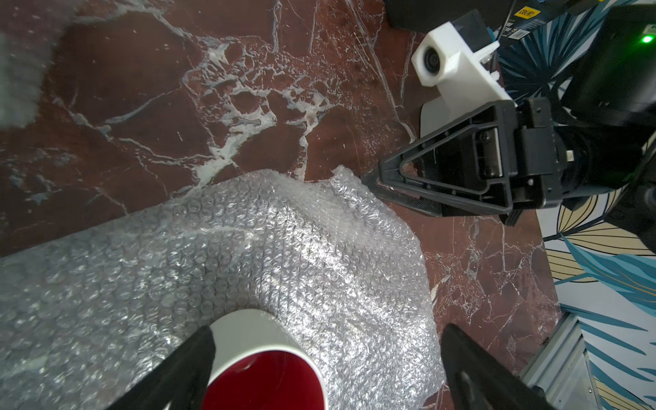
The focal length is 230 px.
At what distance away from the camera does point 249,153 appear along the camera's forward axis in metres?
0.22

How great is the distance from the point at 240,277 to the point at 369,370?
0.17 m

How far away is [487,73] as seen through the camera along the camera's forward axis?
0.17m

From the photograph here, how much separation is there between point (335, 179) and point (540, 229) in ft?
1.57

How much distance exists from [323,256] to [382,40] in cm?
28.5

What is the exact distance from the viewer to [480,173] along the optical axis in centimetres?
14.8

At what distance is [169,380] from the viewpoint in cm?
6.8

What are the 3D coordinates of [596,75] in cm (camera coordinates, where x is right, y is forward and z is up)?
(18.5, 15.7, 8.3)

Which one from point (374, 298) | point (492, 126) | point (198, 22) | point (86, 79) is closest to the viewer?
point (492, 126)

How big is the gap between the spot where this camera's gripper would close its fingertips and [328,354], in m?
0.16

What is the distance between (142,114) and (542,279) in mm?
661

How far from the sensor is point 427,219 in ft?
1.04

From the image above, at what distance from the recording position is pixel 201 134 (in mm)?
200

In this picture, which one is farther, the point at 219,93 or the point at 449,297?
the point at 449,297

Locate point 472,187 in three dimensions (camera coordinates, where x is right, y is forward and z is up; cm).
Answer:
(9.6, 15.2, 1.0)

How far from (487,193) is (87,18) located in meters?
0.31

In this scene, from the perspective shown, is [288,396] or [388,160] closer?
[388,160]

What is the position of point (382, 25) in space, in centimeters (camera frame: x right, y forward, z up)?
(7.8, 31.9, 23.3)

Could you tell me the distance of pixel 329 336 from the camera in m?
0.23

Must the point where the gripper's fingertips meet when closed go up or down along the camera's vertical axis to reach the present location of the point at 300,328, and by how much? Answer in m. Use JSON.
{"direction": "down", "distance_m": 0.062}

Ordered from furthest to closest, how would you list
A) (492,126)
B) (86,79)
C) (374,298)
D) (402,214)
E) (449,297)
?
1. (449,297)
2. (402,214)
3. (374,298)
4. (86,79)
5. (492,126)

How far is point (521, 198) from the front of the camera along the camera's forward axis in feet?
0.48

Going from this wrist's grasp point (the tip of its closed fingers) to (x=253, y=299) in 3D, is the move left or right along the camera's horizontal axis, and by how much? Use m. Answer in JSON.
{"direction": "left", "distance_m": 0.066}

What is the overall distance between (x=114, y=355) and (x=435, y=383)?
334mm

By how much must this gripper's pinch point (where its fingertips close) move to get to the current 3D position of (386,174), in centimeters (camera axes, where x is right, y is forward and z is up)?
(3.9, 5.4, 6.9)

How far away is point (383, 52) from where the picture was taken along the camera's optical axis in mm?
313

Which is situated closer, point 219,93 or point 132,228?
point 132,228
